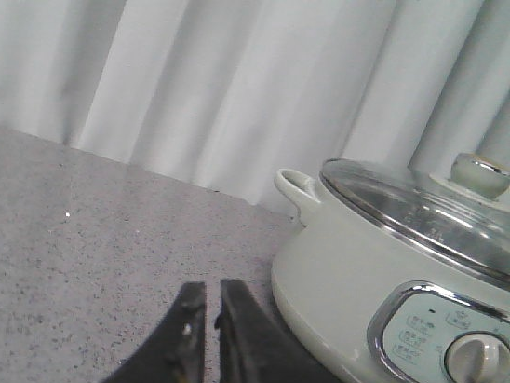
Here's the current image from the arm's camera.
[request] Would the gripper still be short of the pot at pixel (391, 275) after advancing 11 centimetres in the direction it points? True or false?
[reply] true
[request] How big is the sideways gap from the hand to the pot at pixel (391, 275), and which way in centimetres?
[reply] That's 12.6 centimetres right.
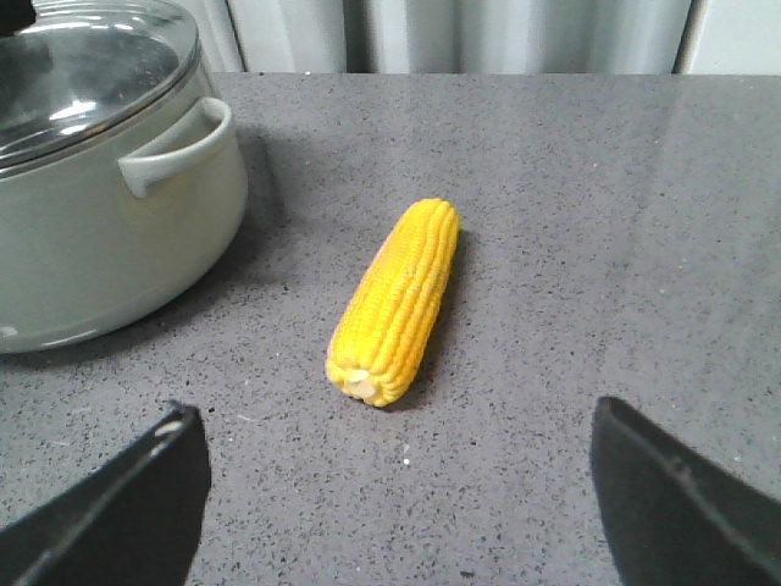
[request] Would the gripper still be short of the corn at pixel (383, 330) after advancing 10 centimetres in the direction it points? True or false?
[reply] true
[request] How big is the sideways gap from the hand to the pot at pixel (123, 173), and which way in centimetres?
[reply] That's 13.4 centimetres left.
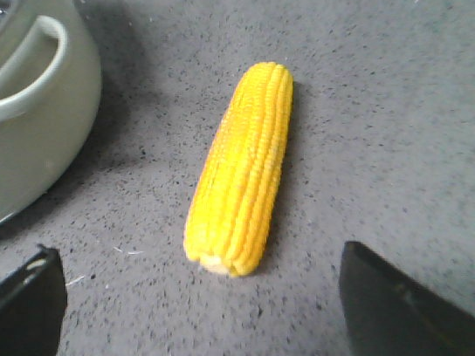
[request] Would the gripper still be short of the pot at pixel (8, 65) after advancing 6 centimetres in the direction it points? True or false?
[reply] true
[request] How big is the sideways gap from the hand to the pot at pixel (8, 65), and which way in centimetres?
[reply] That's 10.3 centimetres left.
